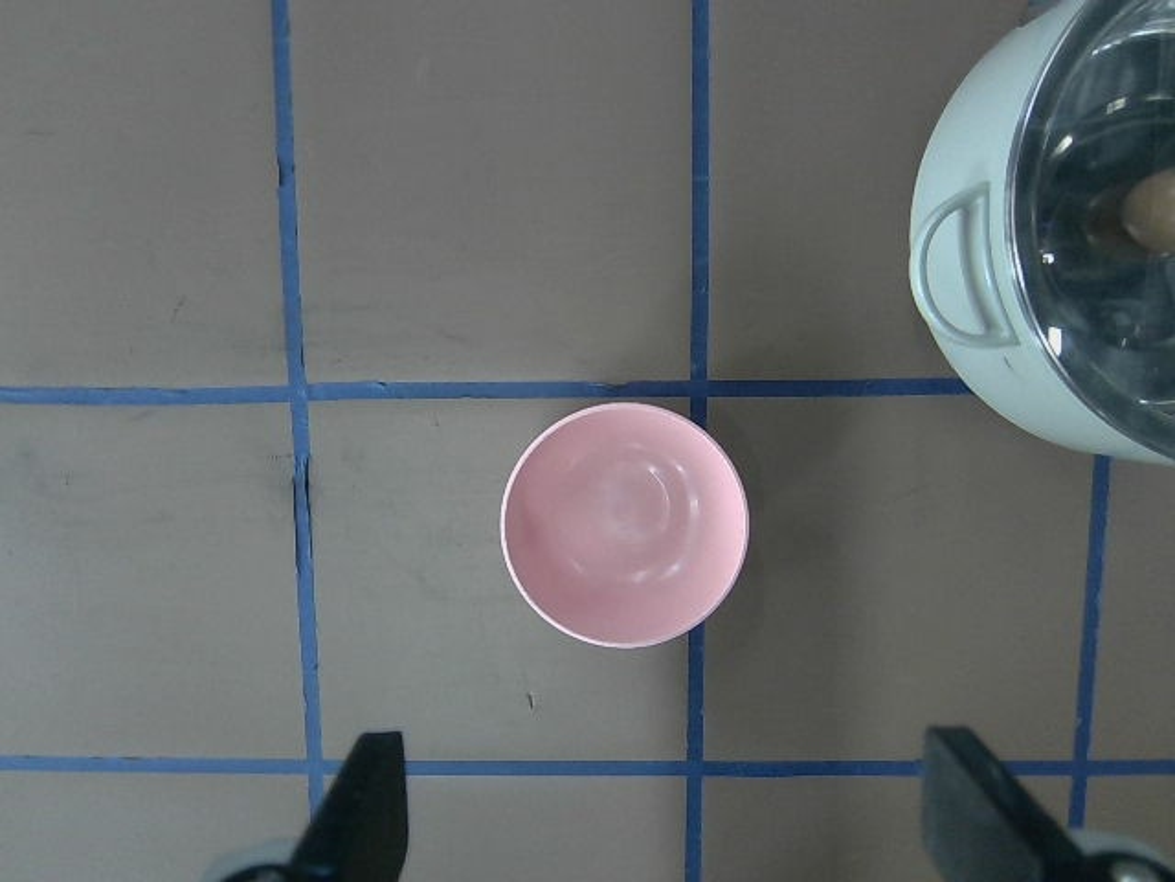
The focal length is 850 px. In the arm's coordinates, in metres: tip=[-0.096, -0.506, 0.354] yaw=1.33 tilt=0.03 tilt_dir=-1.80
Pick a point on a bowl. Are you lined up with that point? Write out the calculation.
Bowl: at (626, 522)
Where the gripper would land: (631, 478)
Gap right in the image: about -0.003 m
Gap up in the image: about -0.026 m
Image right, in the arm's axes = (cos(yaw), sin(yaw)) = (cos(1.33), sin(1.33)) = (0.238, 0.971)
Image up, in the arm's axes = (-sin(yaw), cos(yaw)) = (-0.971, 0.238)
Move = gap right * image right + gap up * image up = -0.003 * (0.238, 0.971) + (-0.026) * (-0.971, 0.238) = (0.025, -0.009) m
Target = tip + move = (-0.096, -0.506) + (0.025, -0.009) = (-0.071, -0.515) m
Distance to move = sqrt(0.025^2 + (-0.009)^2) = 0.027 m
Lined up (within 0.02 m)? 0.027 >= 0.02, so no
